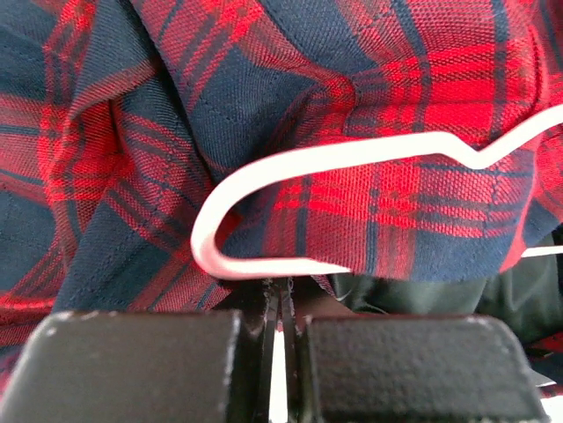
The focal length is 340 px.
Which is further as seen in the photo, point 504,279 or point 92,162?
point 504,279

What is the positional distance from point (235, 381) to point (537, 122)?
0.096m

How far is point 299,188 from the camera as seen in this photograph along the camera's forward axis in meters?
0.093

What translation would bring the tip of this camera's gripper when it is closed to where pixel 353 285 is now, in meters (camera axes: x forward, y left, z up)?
(0.033, -0.041, -0.023)

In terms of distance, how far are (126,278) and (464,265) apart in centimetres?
10.7

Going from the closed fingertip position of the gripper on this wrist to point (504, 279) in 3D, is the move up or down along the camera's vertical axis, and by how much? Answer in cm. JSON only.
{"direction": "down", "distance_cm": 2.6}

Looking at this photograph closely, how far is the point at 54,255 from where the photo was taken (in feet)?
0.479

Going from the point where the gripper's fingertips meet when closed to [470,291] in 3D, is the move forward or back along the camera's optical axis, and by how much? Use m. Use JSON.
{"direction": "forward", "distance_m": 0.053}

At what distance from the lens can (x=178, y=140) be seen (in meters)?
0.116

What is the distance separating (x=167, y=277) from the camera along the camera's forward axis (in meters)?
0.129

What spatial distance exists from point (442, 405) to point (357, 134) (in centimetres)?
7.3

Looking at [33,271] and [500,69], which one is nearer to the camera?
[500,69]

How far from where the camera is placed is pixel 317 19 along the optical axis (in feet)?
0.264

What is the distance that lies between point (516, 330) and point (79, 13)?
0.979 feet

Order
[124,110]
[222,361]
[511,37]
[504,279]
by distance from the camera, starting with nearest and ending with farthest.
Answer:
[222,361], [511,37], [124,110], [504,279]

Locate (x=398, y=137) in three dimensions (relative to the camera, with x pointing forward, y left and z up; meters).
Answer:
(0.086, -0.030, 0.018)

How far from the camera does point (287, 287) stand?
0.097m

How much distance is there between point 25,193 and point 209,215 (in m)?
0.103

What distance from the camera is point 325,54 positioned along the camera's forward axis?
8.7 centimetres

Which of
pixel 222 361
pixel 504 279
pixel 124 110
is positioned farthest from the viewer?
pixel 504 279

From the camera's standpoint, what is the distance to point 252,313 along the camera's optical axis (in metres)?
0.079

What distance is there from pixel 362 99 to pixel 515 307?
198mm

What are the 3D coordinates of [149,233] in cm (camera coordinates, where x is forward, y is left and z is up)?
(11.9, 4.5, -0.9)

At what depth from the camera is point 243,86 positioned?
0.310ft

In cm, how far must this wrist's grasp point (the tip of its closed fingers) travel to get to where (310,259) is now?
5.7

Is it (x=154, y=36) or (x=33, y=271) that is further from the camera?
(x=33, y=271)

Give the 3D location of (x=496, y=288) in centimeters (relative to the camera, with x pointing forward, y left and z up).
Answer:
(20.8, -13.4, -5.0)
